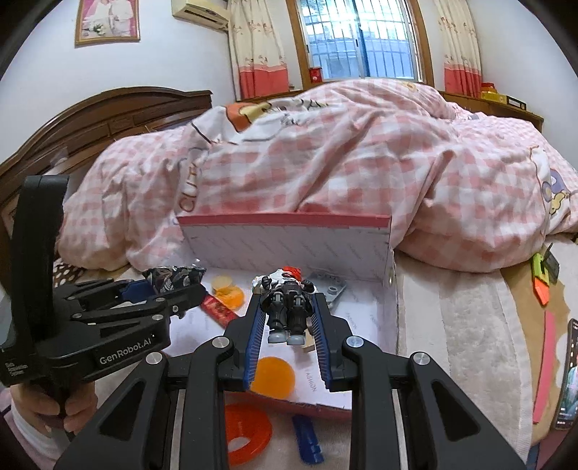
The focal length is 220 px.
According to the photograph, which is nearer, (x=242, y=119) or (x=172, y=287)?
(x=172, y=287)

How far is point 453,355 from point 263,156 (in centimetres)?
31.5

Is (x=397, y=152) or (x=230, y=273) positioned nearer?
(x=397, y=152)

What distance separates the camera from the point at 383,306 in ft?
0.72

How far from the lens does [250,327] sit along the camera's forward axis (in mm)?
88

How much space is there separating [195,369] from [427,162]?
0.900 ft

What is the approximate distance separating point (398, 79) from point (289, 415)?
10.224 ft

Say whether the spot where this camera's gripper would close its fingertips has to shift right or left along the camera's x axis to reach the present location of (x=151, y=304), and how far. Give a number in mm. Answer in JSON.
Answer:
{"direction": "left", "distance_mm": 90}

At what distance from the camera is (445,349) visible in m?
0.16

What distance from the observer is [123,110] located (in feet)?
2.85

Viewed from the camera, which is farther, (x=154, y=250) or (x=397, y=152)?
(x=154, y=250)

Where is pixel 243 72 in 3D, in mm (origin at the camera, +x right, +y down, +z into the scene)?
(-520, -1913, 1921)

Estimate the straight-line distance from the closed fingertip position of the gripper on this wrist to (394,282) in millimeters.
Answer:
105

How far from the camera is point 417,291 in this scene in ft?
0.73

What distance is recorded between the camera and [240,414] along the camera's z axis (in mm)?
140

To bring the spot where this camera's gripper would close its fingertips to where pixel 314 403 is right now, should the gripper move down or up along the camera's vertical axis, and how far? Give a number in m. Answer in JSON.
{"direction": "down", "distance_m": 0.098}

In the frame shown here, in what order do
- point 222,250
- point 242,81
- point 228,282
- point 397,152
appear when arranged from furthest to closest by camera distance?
point 242,81 → point 222,250 → point 228,282 → point 397,152

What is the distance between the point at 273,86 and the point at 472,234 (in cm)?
258.6

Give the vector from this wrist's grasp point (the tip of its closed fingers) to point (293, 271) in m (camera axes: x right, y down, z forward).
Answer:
(0.002, -0.018, 0.018)

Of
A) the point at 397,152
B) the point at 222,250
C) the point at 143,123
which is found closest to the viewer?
the point at 397,152

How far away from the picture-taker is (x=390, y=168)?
222mm

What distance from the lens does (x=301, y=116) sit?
0.27m

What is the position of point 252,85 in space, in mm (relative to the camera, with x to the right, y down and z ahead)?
(-419, -1777, 2019)

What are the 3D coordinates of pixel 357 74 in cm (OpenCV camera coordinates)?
(83.1, -206.9, 206.0)

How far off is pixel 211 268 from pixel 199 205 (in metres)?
0.10

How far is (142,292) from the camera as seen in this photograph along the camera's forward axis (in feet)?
0.52

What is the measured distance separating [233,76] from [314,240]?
8.694 feet
